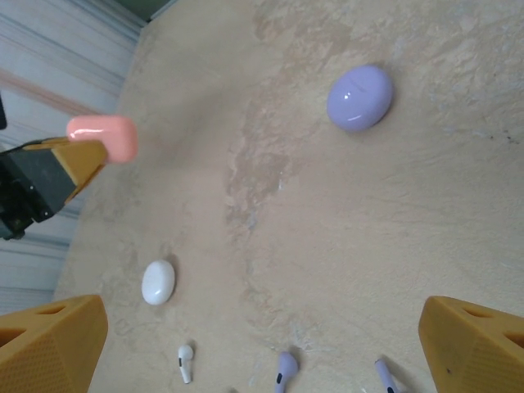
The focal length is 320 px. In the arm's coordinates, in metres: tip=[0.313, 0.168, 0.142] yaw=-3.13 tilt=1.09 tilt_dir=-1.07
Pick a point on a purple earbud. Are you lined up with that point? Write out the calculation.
Purple earbud: pixel (288, 366)
Where the gripper would land, going straight down: (419, 326)
Offset right in the picture ≈ -0.088 m
Offset up in the picture ≈ -0.022 m
Picture right, in the arm's axes = (cos(yaw), sin(yaw)) = (cos(-3.13), sin(-3.13)) = (-1.000, -0.012)
Picture up, in the arm's axes = (-sin(yaw), cos(yaw)) = (0.012, -1.000)
Move = offset right × picture right + offset up × picture up = -0.088 × (-1.000, -0.012) + (-0.022) × (0.012, -1.000) = (0.088, 0.023) m
Goal = tip + move = (0.313, 0.168) + (0.088, 0.023) = (0.401, 0.191) m
Length of the move = √(0.088² + 0.023²) = 0.091 m
Lined up (within 0.02 m)? 0.091 ≥ 0.02, so no
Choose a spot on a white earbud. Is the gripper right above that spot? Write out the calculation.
White earbud: pixel (184, 351)
Where the gripper would land, going straight down: (419, 326)
Offset right in the picture ≈ -0.214 m
Offset up in the picture ≈ -0.016 m
Picture right, in the arm's axes = (cos(yaw), sin(yaw)) = (cos(-3.13), sin(-3.13)) = (-1.000, -0.012)
Picture up, in the arm's axes = (-sin(yaw), cos(yaw)) = (0.012, -1.000)
Move = offset right × picture right + offset up × picture up = -0.214 × (-1.000, -0.012) + (-0.016) × (0.012, -1.000) = (0.214, 0.019) m
Goal = tip + move = (0.313, 0.168) + (0.214, 0.019) = (0.527, 0.187) m
Length of the move = √(0.214² + 0.019²) = 0.215 m
Lined up (within 0.02 m)? 0.215 ≥ 0.02, so no
